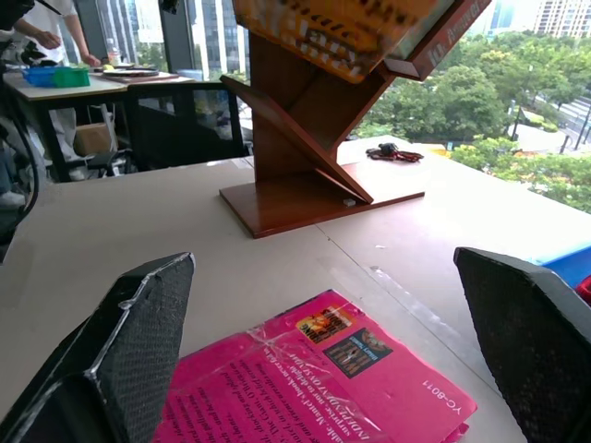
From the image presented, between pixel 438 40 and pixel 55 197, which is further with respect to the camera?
pixel 55 197

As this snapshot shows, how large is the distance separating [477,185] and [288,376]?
1.737 feet

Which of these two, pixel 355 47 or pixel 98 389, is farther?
pixel 355 47

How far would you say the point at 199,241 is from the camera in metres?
0.461

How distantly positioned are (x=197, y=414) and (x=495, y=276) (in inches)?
8.22

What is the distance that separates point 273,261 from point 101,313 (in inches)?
14.08

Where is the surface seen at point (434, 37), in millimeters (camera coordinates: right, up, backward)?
(129, 165, -324)

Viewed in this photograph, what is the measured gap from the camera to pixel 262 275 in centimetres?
39.8

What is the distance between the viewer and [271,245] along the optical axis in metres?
0.456

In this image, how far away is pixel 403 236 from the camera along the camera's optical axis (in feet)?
1.559

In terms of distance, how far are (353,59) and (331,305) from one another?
24.1cm

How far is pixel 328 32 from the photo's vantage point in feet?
1.150

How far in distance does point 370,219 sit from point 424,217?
0.079 metres

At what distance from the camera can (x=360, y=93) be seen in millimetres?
479

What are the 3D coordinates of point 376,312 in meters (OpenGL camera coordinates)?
(0.080, -0.085, -0.341)

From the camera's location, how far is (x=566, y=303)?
65mm

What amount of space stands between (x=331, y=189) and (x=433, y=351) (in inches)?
12.93

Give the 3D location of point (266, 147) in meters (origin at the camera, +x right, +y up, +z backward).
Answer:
(-0.038, 0.116, -0.573)

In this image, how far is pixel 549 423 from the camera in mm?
65

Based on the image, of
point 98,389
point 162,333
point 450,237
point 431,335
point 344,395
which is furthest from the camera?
point 450,237

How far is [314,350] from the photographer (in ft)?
0.895

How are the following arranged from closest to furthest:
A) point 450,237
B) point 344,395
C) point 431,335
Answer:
point 344,395, point 431,335, point 450,237

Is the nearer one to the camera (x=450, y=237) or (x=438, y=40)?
(x=438, y=40)
